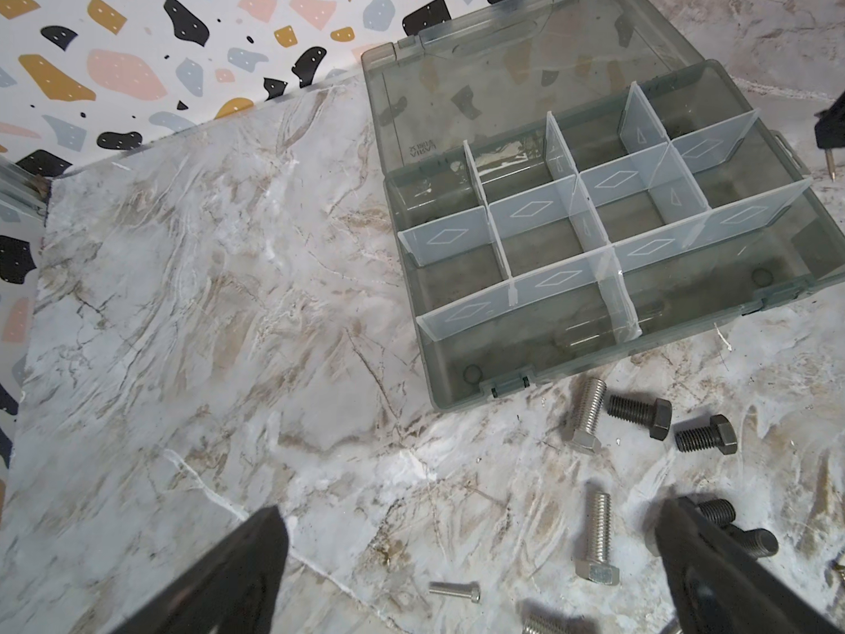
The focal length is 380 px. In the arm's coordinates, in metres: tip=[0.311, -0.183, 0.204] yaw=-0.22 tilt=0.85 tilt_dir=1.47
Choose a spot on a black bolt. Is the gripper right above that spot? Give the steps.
Black bolt: pixel (715, 435)
Going straight down, the gripper lands at: (507, 496)
Error right in the picture ~ 0.143 m
Error up in the picture ~ 0.035 m
Picture right, in the arm's axes = (cos(yaw), sin(yaw)) = (cos(-0.22), sin(-0.22)) = (0.976, -0.218)
Picture up, in the arm's axes = (-sin(yaw), cos(yaw)) = (0.218, 0.976)
Move = error right * picture right + error up * picture up = 0.143 * (0.976, -0.218) + 0.035 * (0.218, 0.976) = (0.147, 0.003) m
Goal = tip + move = (0.311, -0.183) + (0.147, 0.003) = (0.458, -0.180) m
Distance to move = sqrt(0.147**2 + 0.003**2) = 0.147 m
Lined up (within 0.02 m)? 0.147 >= 0.02, so no
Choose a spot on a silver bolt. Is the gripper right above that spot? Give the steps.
Silver bolt: pixel (437, 588)
Going straight down, the gripper lands at: (507, 496)
Error right in the picture ~ -0.049 m
Error up in the picture ~ -0.054 m
Picture right, in the arm's axes = (cos(yaw), sin(yaw)) = (cos(-0.22), sin(-0.22)) = (0.976, -0.218)
Picture up, in the arm's axes = (-sin(yaw), cos(yaw)) = (0.218, 0.976)
Move = error right * picture right + error up * picture up = -0.049 * (0.976, -0.218) + (-0.054) * (0.218, 0.976) = (-0.060, -0.042) m
Goal = tip + move = (0.311, -0.183) + (-0.060, -0.042) = (0.251, -0.225) m
Distance to move = sqrt((-0.060)**2 + (-0.042)**2) = 0.073 m
Lined up (within 0.02 m)? 0.073 >= 0.02, so no
